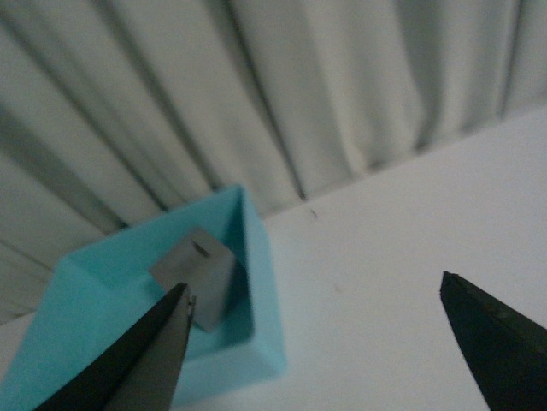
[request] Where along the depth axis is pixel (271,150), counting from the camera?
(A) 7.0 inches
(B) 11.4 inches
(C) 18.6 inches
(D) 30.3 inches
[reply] C
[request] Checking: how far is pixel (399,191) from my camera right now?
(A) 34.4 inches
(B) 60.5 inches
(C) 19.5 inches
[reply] C
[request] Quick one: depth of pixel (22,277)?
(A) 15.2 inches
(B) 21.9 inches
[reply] B
